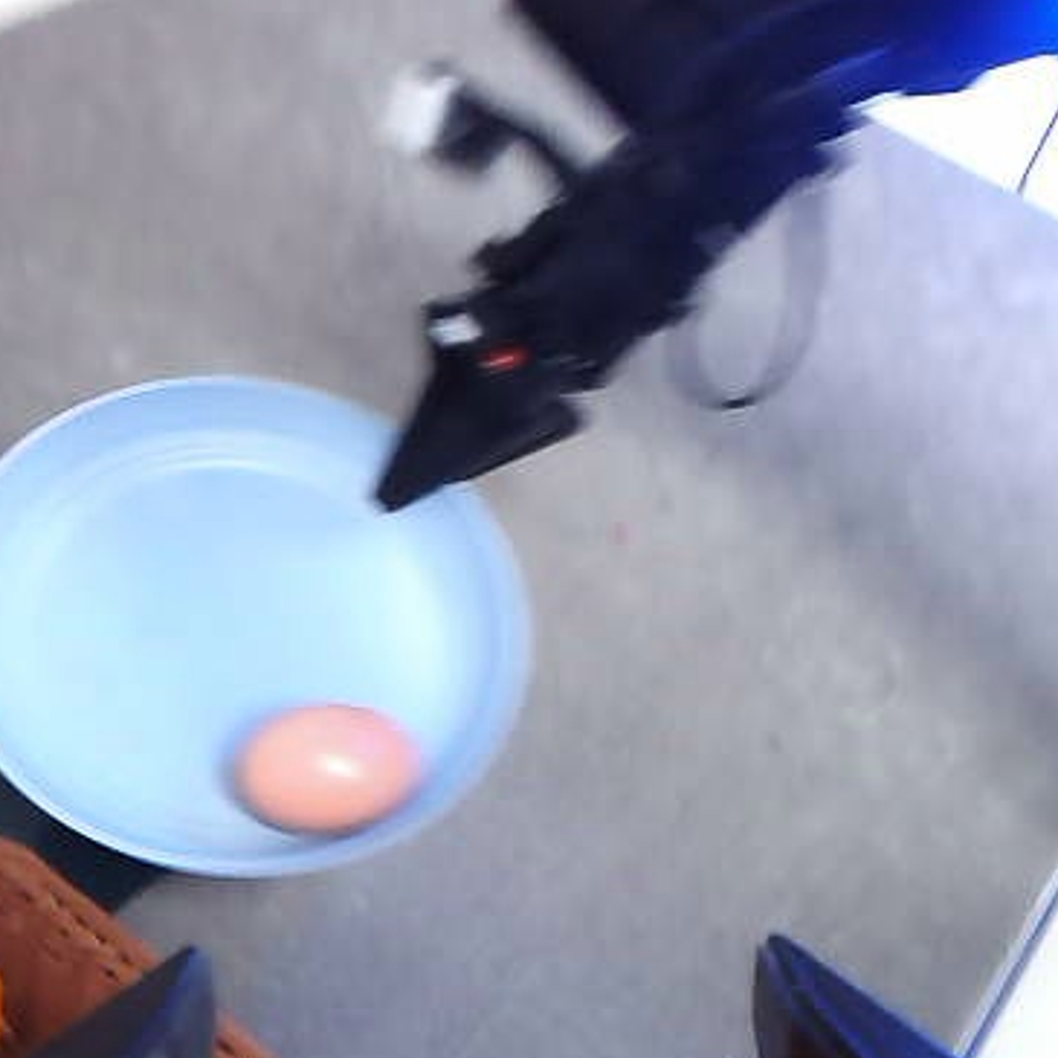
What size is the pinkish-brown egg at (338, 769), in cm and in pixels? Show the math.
Physical span ≈ 7.0 cm
Endpoints: (236, 769), (418, 769)
Span in pixels = 418 − 236 = 182 px
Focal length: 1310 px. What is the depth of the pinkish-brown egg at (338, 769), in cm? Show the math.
Distance = focal length × physical span / span in pixels = 1310 × 7.0 / 182 = 50.4 cm
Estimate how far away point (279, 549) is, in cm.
57.6
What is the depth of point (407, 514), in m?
0.58
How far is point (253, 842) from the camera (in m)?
0.50
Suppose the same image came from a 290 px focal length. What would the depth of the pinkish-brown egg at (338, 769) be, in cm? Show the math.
Distance = focal length × physical span / span in pixels = 290 × 7.0 / 182 = 11.2 cm
